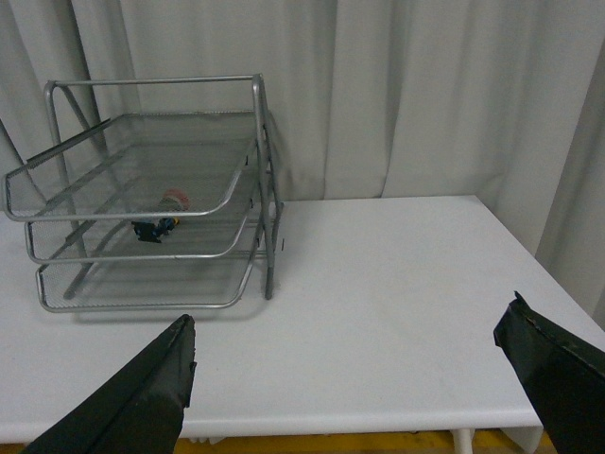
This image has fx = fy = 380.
- I'd like to know which is nearer the camera: pixel (479, 158) or pixel (404, 318).
- pixel (404, 318)
- Camera-wise, pixel (35, 179) or pixel (417, 191), which is closer?
- pixel (35, 179)
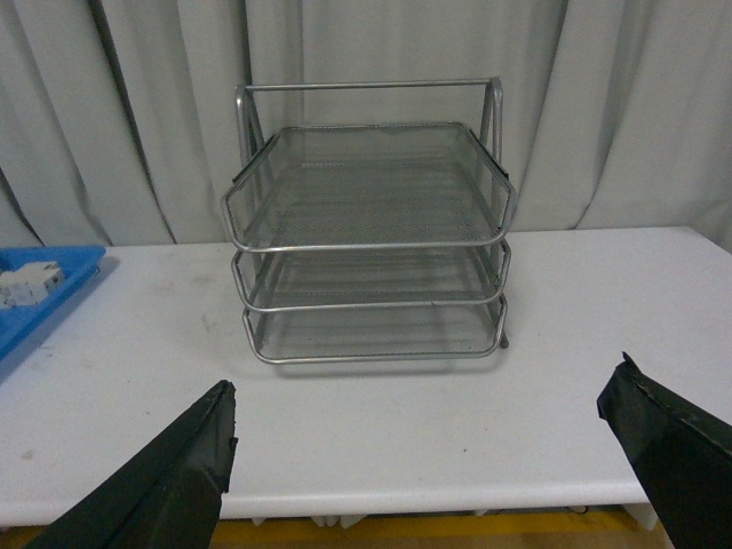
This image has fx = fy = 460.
- I'd like to know which is nearer the camera: pixel (114, 280) or pixel (585, 337).
- pixel (585, 337)
- Camera-wise, pixel (357, 111) or pixel (130, 357), which is closer?
- pixel (130, 357)
